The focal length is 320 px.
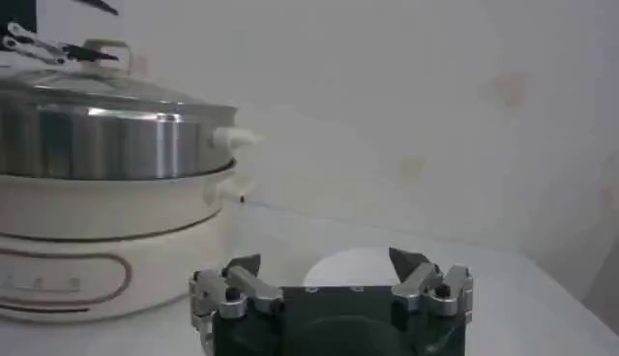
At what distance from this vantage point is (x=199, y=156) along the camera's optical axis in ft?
1.08

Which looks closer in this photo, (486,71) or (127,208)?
(127,208)

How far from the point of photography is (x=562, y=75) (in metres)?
0.57

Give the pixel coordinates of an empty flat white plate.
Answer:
(358, 266)

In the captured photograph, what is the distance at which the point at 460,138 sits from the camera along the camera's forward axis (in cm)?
62.4

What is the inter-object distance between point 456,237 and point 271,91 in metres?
0.50

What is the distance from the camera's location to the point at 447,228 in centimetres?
66.7

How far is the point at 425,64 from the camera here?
0.60m

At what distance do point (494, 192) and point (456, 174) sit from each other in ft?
0.28

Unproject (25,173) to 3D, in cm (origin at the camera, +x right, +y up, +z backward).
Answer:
(-23.3, 0.7, -25.4)

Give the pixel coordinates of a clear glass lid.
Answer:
[97, 93]

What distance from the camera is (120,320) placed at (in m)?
0.32

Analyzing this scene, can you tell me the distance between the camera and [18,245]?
274 mm

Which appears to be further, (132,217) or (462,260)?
(462,260)

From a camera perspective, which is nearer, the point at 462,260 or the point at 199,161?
the point at 199,161

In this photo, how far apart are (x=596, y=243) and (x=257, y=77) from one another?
771 mm

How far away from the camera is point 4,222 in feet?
0.88

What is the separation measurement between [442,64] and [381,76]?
11.6 centimetres

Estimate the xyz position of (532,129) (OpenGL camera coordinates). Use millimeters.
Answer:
(423, 102, -598)
